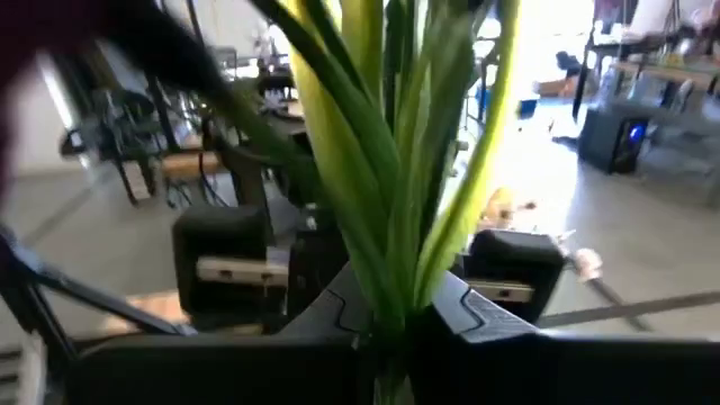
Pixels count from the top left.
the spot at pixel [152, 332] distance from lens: 62 cm.
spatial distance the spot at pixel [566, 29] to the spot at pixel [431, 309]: 483 cm.
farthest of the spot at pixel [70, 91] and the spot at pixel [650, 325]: The spot at pixel [70, 91].
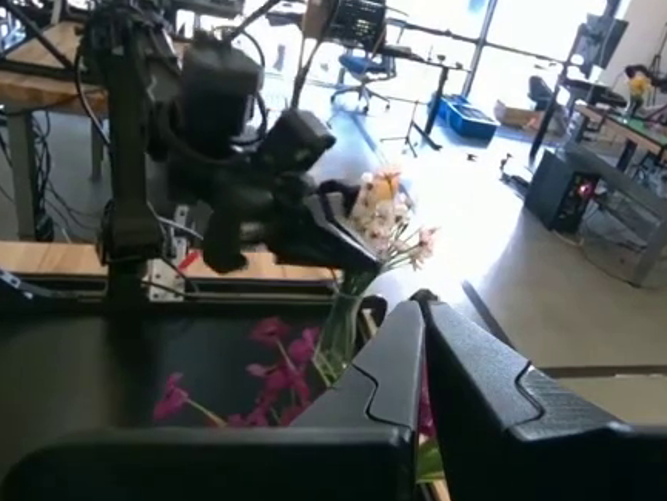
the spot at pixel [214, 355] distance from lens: 77 cm.
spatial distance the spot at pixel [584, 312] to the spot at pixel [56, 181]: 294 cm.
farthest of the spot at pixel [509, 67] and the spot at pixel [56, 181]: The spot at pixel [509, 67].
